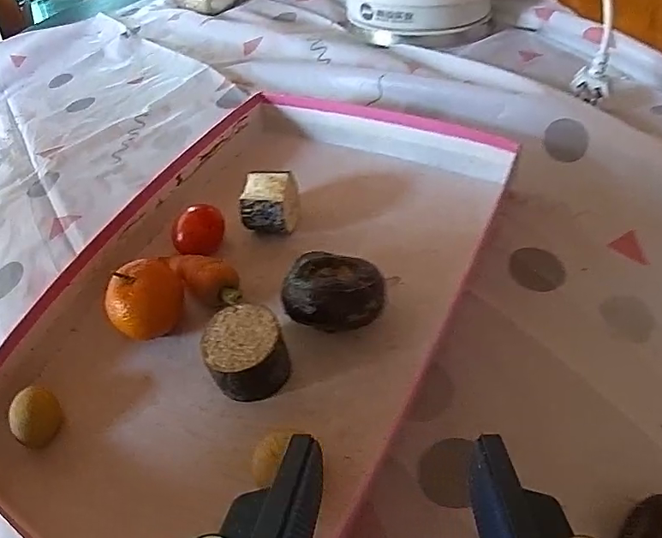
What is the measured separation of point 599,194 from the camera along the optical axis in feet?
0.988

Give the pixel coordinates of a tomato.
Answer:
[199,230]

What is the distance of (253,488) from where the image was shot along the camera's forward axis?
0.650 feet

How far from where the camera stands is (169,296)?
0.240 meters

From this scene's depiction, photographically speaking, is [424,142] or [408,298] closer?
[408,298]

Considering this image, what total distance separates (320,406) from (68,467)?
12.3cm

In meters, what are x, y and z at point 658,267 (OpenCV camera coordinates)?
(0.185, -0.003, 0.260)

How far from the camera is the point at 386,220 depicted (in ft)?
0.969

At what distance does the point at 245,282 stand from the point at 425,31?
321 mm

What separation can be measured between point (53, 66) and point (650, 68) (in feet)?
2.223

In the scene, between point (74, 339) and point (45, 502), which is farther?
point (74, 339)

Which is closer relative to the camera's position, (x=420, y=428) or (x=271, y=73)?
(x=420, y=428)

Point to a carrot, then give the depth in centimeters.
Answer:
[210,277], 25.3 centimeters

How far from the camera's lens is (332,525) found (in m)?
0.183

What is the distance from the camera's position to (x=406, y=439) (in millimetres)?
208

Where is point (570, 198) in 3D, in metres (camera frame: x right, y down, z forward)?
(0.146, -0.046, 0.300)

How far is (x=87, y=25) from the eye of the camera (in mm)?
670

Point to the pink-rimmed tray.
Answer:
(445, 302)

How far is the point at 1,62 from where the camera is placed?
1.911 ft

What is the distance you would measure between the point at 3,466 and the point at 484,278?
10.41 inches
